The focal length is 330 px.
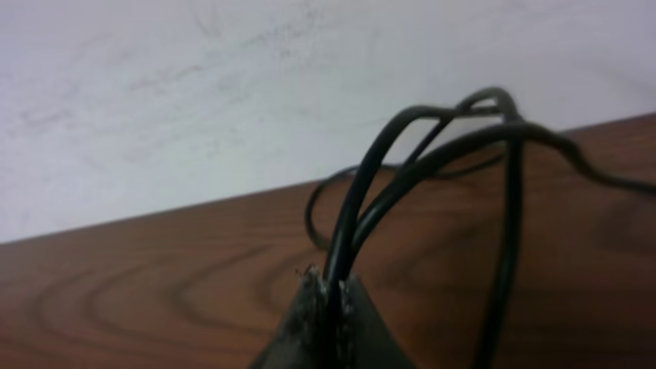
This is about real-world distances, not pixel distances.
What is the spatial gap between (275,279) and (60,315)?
24.4cm

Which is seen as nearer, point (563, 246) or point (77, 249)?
point (563, 246)

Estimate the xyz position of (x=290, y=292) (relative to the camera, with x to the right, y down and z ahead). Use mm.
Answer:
(-26, 84, 254)

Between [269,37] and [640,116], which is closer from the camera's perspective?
[269,37]

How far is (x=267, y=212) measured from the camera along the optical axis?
31.9 centimetres

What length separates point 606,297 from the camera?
7.06 inches

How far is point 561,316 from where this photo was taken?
0.595 feet

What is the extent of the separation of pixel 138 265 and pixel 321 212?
201mm

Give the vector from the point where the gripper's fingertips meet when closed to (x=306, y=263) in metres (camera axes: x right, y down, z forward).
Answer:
(-0.014, 0.029, 0.170)

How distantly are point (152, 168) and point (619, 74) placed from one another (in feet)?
1.226

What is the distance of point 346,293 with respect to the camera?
0.080 metres

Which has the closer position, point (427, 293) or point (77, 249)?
point (427, 293)

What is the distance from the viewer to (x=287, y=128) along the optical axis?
0.871ft

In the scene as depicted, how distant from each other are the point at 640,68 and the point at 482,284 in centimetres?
16.9

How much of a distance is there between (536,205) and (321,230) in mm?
160

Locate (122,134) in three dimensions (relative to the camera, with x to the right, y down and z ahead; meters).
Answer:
(-0.175, -0.042, 0.285)

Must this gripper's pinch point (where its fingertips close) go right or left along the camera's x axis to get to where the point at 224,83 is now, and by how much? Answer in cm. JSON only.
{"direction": "left", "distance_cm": 7.2}

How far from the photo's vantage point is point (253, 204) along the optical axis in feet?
1.093

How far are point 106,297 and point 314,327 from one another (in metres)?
0.344

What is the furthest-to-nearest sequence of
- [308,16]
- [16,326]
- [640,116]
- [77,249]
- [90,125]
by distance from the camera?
[77,249], [16,326], [90,125], [640,116], [308,16]

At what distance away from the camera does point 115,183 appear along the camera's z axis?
339 mm

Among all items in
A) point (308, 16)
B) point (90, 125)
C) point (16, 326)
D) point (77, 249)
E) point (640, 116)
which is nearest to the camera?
point (308, 16)

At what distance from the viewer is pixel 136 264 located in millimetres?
340

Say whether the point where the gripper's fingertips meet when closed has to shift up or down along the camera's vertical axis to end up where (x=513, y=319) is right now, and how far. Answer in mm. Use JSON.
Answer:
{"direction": "down", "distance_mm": 43}

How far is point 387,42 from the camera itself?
0.207 m

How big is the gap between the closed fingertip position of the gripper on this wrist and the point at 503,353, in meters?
0.142

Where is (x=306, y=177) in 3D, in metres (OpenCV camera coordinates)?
(-0.017, -0.005, 0.308)
